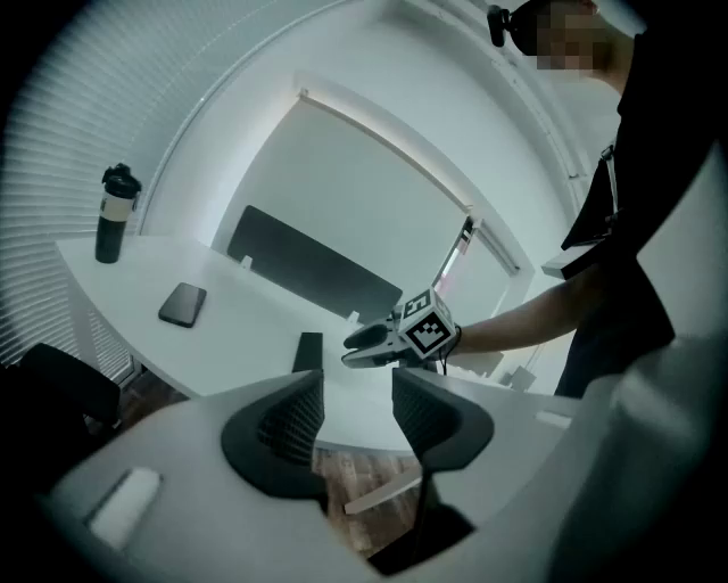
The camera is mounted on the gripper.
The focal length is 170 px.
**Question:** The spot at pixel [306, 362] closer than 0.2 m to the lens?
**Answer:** nope

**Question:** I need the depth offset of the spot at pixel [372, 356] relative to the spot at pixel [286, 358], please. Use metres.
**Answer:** -0.081

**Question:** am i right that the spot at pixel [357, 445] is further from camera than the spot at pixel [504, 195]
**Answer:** nope

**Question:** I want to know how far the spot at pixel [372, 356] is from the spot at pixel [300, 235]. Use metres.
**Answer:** 0.593

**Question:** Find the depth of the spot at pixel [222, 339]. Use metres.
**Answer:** 0.281

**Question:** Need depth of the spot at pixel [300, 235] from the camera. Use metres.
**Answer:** 0.674

